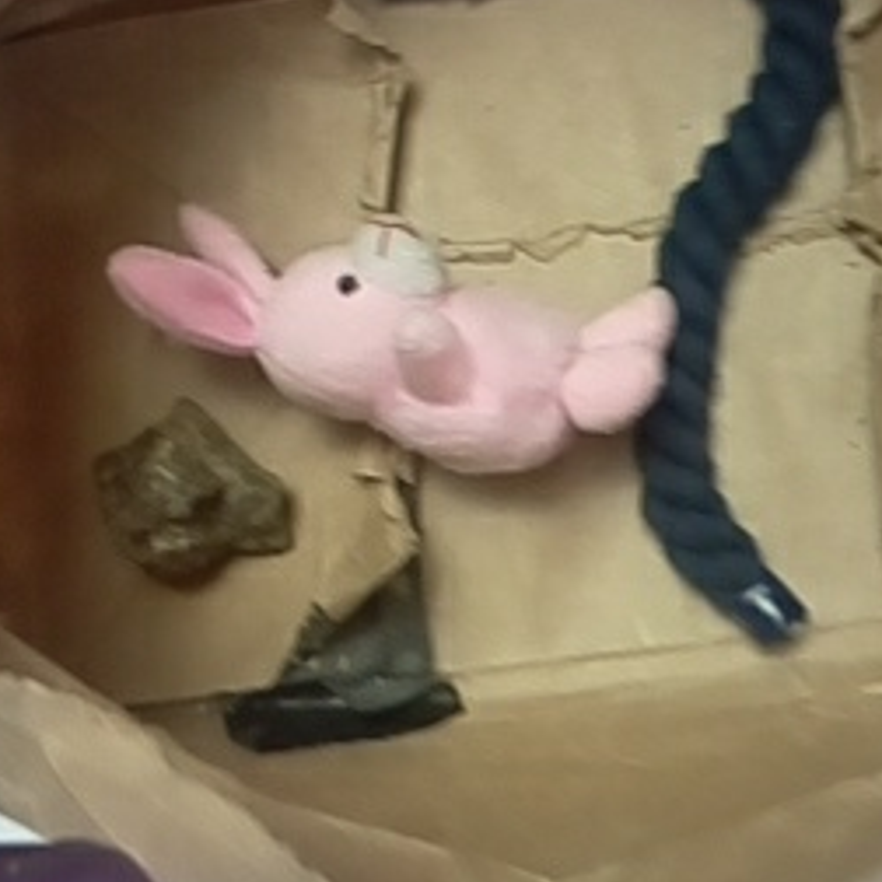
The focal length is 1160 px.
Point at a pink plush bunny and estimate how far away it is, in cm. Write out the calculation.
Position in the image: (484, 379)
Opposite edges: (111, 271), (648, 401)
Apparent span = sqrt((648 - 111)^2 + (401 - 271)^2) = 553 px
Physical span: about 10.4 cm
Depth = focal length * physical span / apparent span = 1160 * 10.4 / 553 = 21.8 cm
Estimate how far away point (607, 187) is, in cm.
25.6
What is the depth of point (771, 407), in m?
0.254
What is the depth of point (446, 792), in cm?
22.4
